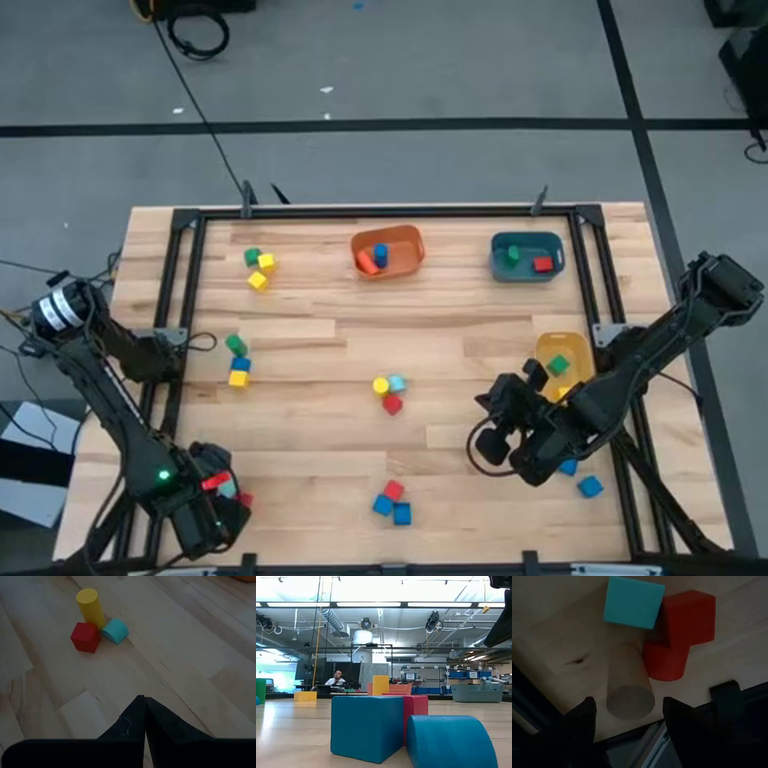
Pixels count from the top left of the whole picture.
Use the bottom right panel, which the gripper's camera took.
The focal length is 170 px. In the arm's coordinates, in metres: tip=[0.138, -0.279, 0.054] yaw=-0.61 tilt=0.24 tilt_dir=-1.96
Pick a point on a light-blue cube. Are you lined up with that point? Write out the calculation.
Light-blue cube: at (633, 602)
Where the gripper would land: (631, 704)
Gap right in the image ~ 0.003 m
Gap up in the image ~ 0.053 m
Image right, in the arm's axes = (cos(yaw), sin(yaw)) = (cos(-0.61), sin(-0.61)) = (0.820, -0.573)
Image up, in the arm's axes = (-sin(yaw), cos(yaw)) = (0.573, 0.820)
Move = gap right * image right + gap up * image up = 0.003 * (0.820, -0.573) + 0.053 * (0.573, 0.820) = (0.033, 0.042) m
New position = tip + move = (0.138, -0.279) + (0.033, 0.042) = (0.171, -0.237) m
Length of the move = sqrt(0.033**2 + 0.042**2) = 0.053 m
Lined up (within 0.02 m)? 0.053 >= 0.02, so no
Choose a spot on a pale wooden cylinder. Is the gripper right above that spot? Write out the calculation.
Pale wooden cylinder: at (629, 691)
Where the gripper would land: (631, 704)
Gap right in the image ~ -0.003 m
Gap up in the image ~ 0.014 m
Image right, in the arm's axes = (cos(yaw), sin(yaw)) = (cos(-0.61), sin(-0.61)) = (0.820, -0.573)
Image up, in the arm's axes = (-sin(yaw), cos(yaw)) = (0.573, 0.820)
Move = gap right * image right + gap up * image up = -0.003 * (0.820, -0.573) + 0.014 * (0.573, 0.820) = (0.006, 0.013) m
New position = tip + move = (0.138, -0.279) + (0.006, 0.013) = (0.144, -0.266) m
Length of the move = sqrt(0.006**2 + 0.013**2) = 0.014 m
Lined up (within 0.02 m)? 0.014 < 0.02, so yes
